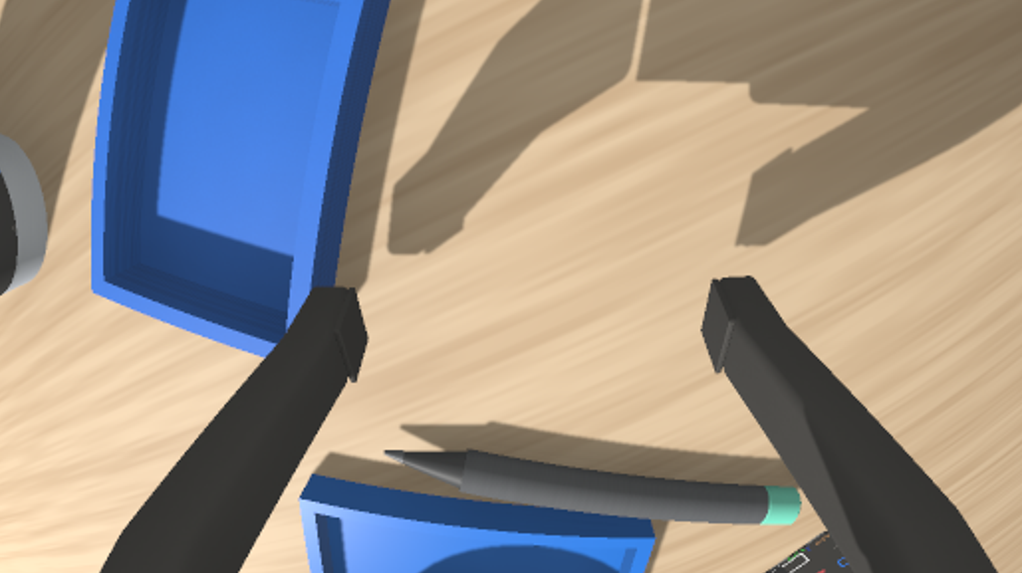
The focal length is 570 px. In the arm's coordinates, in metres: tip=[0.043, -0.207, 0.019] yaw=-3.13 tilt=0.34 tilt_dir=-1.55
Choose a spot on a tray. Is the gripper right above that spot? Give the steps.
Tray: at (229, 141)
Going straight down, the gripper lands at: (533, 281)
Error right in the picture ≈ -0.080 m
Error up in the picture ≈ 0.039 m
Picture right, in the arm's axes = (cos(yaw), sin(yaw)) = (cos(-3.13), sin(-3.13)) = (-1.000, -0.012)
Picture up, in the arm's axes = (-sin(yaw), cos(yaw)) = (0.012, -1.000)
Move = error right × picture right + error up × picture up = -0.080 × (-1.000, -0.012) + 0.039 × (0.012, -1.000) = (0.080, -0.038) m
Target = tip + move = (0.043, -0.207) + (0.080, -0.038) = (0.123, -0.245) m
Length of the move = √(0.080² + (-0.038)²) = 0.089 m
Lined up (within 0.02 m)? 0.089 ≥ 0.02, so no
